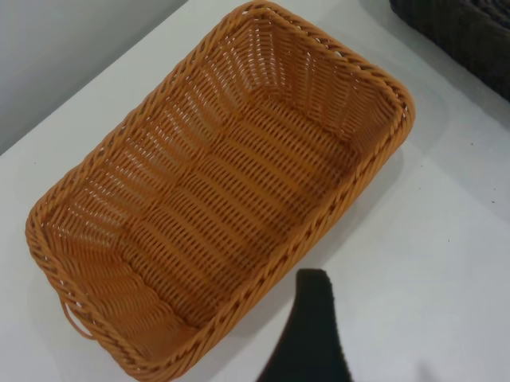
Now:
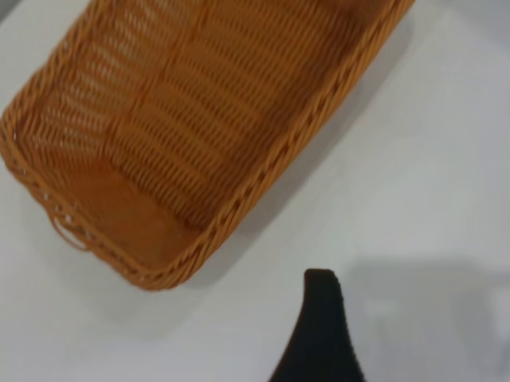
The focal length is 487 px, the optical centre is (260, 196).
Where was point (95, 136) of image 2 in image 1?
[112, 231]
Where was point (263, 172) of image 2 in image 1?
[263, 277]
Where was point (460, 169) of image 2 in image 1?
[443, 291]
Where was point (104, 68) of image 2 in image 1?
[131, 171]
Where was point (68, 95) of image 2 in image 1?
[96, 192]
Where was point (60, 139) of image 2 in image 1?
[81, 231]
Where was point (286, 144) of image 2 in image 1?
[286, 253]
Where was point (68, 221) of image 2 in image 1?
[78, 307]
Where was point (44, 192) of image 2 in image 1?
[60, 279]
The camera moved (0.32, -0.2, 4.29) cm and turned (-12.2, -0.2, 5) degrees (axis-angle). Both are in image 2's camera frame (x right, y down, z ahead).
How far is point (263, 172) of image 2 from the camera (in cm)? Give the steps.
In image 1: (263, 277)
Lens distortion: small
Corrected for the turn = (263, 277) rotated by (12.2, 0.2, -5) degrees = (267, 172)
Parallax in x = 267 − 263 = 4 px, too small to triangulate
Estimated depth ≈ 36.4 cm
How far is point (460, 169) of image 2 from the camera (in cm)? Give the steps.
In image 1: (443, 291)
Lens distortion: small
Corrected for the turn = (443, 291) rotated by (12.2, 0.2, -5) degrees = (445, 170)
Parallax in x = 445 − 460 = -15 px
Pixels from centre = 445 − 260 = 185 px
Depth = (focal length × move right − pixels from centre × move ahead) ÷ parallax = (487 × 0.32 − 185 × 4.29) ÷ (-15) = (155.84 − 793.65) ÷ (-15) = -637.81 ÷ (-15) = 42.5 cm
